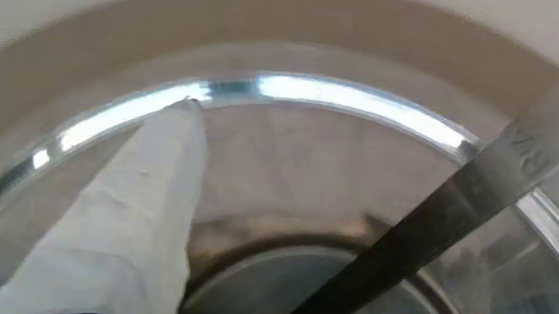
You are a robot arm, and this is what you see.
Relative to the point at (349, 87), the point at (32, 21) is further back by 3.0 cm.
The point at (265, 79) lies at roughly 19.6 cm from the camera.
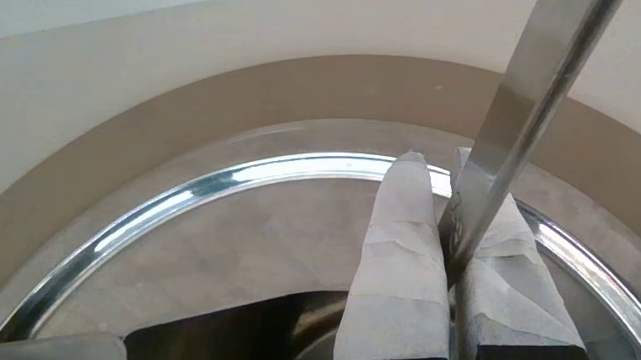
Relative to the point at (391, 94), the point at (47, 120) is further back by 2.9 cm.
The point at (29, 196) lies at roughly 19.6 cm from the camera.
